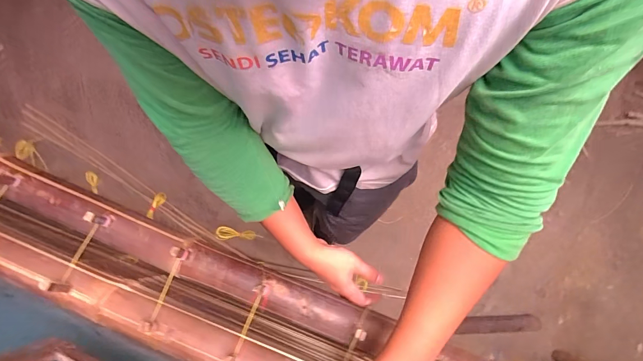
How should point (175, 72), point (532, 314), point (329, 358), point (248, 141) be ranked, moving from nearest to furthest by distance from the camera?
point (175, 72)
point (248, 141)
point (329, 358)
point (532, 314)

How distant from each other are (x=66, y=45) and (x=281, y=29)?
6.899 ft

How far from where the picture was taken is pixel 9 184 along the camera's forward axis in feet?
1.896

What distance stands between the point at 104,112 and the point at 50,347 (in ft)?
4.272

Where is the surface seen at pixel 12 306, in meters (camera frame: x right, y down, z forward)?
(-0.985, 0.402, 1.068)

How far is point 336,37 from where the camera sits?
0.266 meters

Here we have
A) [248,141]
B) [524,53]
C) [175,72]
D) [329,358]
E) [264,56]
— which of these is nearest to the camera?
[524,53]

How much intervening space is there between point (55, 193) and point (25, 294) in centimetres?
81.8

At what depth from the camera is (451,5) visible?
21.6 centimetres

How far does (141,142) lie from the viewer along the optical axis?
5.195ft

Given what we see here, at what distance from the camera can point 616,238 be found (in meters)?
1.517

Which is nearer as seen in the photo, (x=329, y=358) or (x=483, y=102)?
(x=483, y=102)

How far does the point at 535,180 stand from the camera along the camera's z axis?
32.2 cm

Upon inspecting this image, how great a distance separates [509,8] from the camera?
0.688 feet

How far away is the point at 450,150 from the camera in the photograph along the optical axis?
4.907ft

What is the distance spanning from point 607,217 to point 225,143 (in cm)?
184.1

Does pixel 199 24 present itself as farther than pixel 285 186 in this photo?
No

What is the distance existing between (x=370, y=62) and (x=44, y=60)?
2134 mm

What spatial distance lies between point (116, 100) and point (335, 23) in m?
1.792

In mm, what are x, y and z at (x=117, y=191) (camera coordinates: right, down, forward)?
(-909, 49, 1491)

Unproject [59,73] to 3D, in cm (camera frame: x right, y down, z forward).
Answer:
(-134.8, -55.3, 172.4)

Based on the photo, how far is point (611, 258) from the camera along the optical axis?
1.507m

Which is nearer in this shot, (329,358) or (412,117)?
(412,117)
